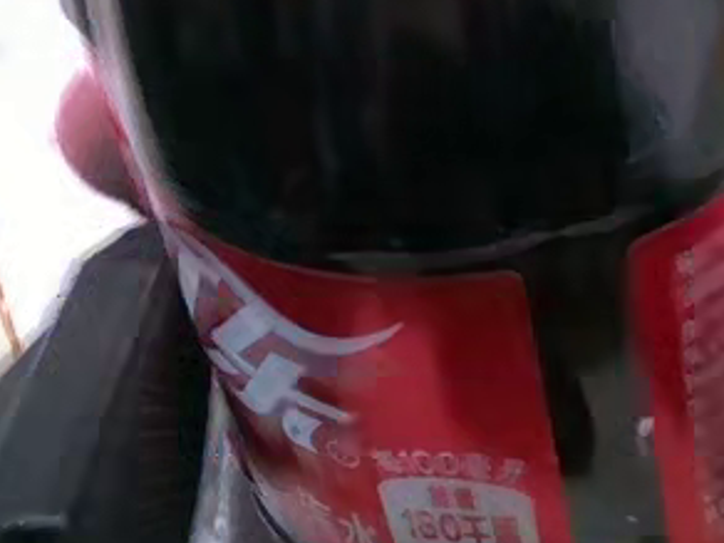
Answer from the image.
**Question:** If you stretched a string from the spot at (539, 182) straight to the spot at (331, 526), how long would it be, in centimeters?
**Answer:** 3.1 cm

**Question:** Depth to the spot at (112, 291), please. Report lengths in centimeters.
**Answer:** It's about 7.4 cm away.

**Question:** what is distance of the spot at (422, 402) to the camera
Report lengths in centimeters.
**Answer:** 6.1 cm from the camera.

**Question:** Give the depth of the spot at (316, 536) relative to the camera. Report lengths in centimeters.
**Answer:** 7.4 cm, roughly.

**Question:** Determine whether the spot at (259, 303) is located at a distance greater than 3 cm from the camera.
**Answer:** Yes

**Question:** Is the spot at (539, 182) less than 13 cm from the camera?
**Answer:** Yes

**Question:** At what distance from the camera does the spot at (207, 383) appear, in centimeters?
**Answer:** Depth: 8.0 cm.

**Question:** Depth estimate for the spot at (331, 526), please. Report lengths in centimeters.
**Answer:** Around 7.2 cm.

